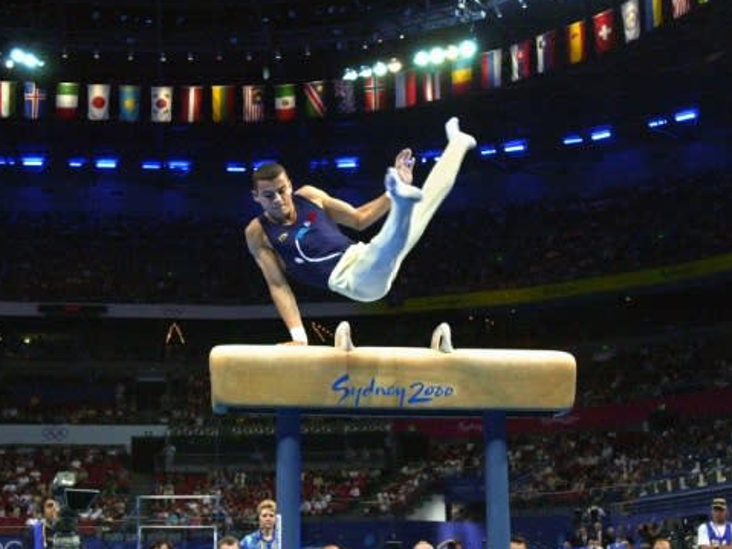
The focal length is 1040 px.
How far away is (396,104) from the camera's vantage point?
30208 mm

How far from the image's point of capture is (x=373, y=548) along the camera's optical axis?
27139 millimetres

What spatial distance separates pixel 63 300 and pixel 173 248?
465 centimetres

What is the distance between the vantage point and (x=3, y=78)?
32325mm

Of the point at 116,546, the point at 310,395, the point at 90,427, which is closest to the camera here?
the point at 310,395

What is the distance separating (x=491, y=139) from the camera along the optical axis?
34.6 metres

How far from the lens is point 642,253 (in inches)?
1316

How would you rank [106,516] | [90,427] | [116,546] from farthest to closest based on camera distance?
[90,427] → [106,516] → [116,546]

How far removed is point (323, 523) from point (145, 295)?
13.0 meters

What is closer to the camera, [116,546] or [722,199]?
[116,546]

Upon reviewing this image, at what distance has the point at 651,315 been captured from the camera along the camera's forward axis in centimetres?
3563

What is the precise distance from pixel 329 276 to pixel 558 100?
2692 centimetres

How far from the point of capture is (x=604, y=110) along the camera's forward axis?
32717mm

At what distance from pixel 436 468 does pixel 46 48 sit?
17070 mm

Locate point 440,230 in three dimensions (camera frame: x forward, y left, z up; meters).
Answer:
(38.57, -2.78, 1.65)

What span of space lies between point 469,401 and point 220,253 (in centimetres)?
3291

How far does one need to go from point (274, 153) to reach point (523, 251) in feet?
30.8

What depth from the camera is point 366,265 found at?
617 centimetres

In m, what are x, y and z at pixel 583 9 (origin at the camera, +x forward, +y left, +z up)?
(27.71, -5.81, 7.09)

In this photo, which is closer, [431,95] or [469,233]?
[431,95]

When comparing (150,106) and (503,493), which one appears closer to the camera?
(503,493)

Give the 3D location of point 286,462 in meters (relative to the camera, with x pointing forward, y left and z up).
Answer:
(6.03, 0.46, -1.09)

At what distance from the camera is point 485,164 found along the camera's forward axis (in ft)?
123
